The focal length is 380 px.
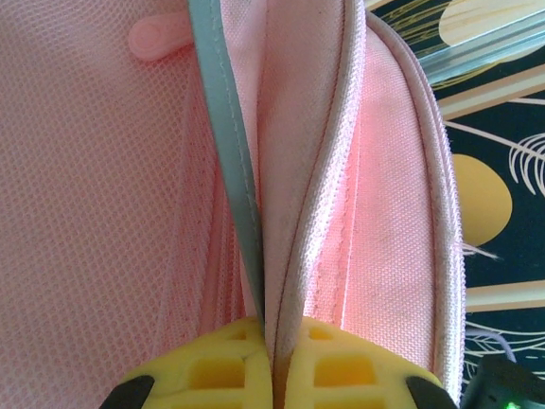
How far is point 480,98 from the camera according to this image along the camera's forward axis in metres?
0.686

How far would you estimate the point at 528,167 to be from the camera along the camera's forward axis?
0.643 m

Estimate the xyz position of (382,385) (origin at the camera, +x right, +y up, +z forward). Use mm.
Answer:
(18, -30, 62)

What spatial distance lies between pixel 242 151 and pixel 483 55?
2.445 ft

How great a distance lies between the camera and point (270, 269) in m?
0.082

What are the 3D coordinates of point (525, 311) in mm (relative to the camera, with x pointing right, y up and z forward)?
(425, -181, 632)

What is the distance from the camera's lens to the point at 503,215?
657mm

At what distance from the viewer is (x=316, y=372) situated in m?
0.073

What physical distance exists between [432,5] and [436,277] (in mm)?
573

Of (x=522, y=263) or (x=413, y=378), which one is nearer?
(x=413, y=378)

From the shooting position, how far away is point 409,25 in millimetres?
589

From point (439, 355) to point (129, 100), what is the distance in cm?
14.9

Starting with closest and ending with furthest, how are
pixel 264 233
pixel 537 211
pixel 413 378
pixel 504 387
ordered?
pixel 413 378, pixel 264 233, pixel 504 387, pixel 537 211

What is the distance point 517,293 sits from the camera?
639mm

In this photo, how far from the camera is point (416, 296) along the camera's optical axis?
107mm

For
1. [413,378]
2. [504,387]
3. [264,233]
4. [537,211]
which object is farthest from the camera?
[537,211]

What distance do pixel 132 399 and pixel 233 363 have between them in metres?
0.020

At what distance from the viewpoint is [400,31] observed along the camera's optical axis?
1.981 ft

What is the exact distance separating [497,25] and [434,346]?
0.715m

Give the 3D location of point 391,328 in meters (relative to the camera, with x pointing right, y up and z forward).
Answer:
(0.033, -0.034, 0.103)

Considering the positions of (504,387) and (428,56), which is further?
(428,56)

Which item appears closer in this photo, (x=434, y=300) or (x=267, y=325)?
(x=267, y=325)
